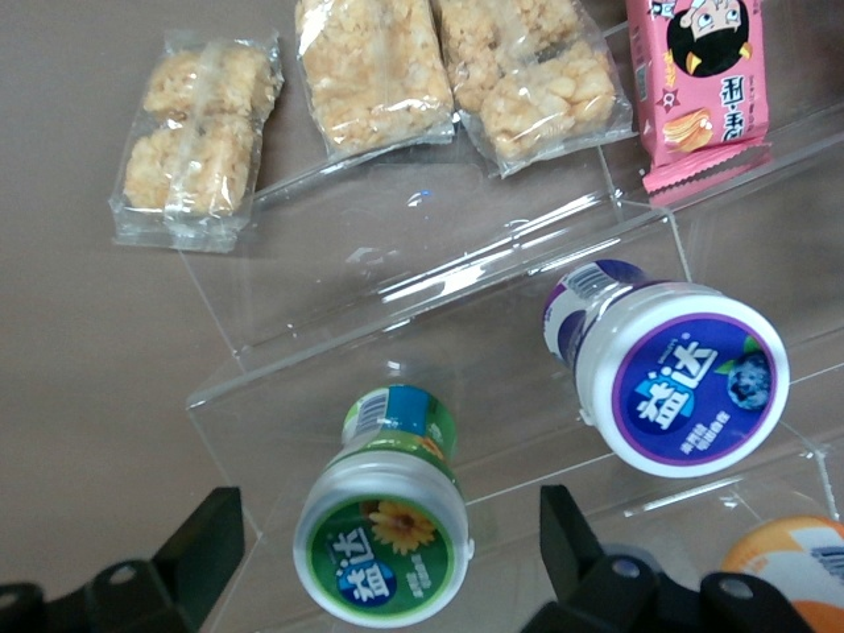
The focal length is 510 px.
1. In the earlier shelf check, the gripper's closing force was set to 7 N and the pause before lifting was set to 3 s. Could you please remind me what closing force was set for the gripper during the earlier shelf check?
7 N
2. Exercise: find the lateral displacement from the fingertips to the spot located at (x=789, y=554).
0.122 m to the right
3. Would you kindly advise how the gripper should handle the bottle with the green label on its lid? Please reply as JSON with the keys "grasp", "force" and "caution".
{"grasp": "close the jaws around the sides of the bottle", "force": "moderate", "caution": "avoid prying the lid open"}
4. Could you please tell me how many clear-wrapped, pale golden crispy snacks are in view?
Three
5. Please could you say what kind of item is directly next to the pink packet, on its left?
A crispy golden snack in a clear wrapper is directly to the left of the pink packet.
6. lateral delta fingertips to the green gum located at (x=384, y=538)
0.003 m to the left
